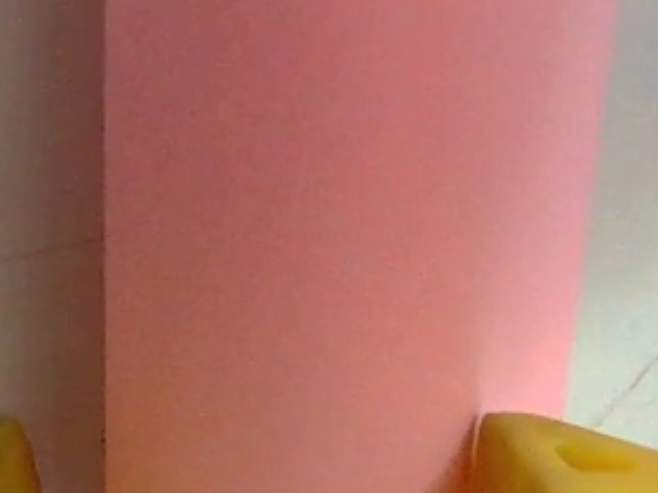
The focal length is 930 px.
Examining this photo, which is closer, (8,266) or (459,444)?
(8,266)

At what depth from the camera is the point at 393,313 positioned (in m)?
0.115

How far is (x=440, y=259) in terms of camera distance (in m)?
0.119

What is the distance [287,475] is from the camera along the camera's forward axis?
109 millimetres

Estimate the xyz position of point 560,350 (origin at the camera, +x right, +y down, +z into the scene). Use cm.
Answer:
(3.6, 1.6, 15.3)

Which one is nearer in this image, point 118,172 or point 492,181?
point 118,172

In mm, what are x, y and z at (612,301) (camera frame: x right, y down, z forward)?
(46, 8, 159)

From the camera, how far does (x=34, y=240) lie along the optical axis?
0.089 m

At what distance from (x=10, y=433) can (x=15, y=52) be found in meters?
0.037

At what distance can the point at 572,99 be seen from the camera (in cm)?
13.5

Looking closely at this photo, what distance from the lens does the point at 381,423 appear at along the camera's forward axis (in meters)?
0.117

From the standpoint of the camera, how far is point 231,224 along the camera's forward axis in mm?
97

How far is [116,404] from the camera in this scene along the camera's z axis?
0.098 metres

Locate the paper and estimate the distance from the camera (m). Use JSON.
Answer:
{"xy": [370, 97], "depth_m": 0.105}

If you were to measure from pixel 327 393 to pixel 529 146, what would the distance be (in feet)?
0.149

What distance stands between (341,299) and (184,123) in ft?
0.097

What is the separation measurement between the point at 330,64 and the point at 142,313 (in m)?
0.033
